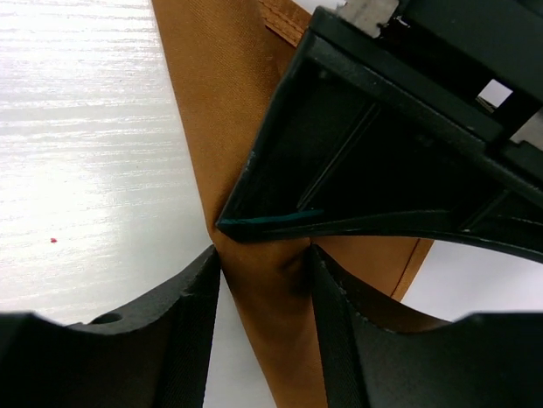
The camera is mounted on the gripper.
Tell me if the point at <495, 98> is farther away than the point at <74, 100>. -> yes
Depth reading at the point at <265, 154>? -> Measured from the camera, the point at <265, 154> is 108 millimeters away.
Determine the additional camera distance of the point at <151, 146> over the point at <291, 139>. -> The front-to-back separation from the point at <291, 139> back to the point at <151, 146> is 35 millimeters.
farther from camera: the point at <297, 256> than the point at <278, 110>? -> yes
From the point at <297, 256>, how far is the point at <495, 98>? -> The point at <297, 256> and the point at <495, 98> sit about 130 millimeters from each other.
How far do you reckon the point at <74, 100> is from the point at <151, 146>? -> Measured in 3D, the distance from the point at <74, 100> to the point at <151, 146> is 32 millimeters.
